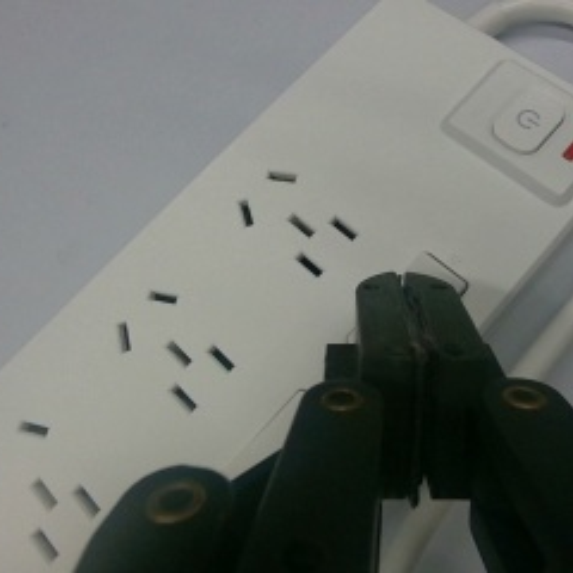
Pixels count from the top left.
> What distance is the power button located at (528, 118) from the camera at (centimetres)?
around 13.1 cm
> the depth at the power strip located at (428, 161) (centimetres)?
around 13.4 cm
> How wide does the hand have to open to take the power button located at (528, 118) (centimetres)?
around 1.7 cm
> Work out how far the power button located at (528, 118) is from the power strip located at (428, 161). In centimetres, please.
around 2.7 cm
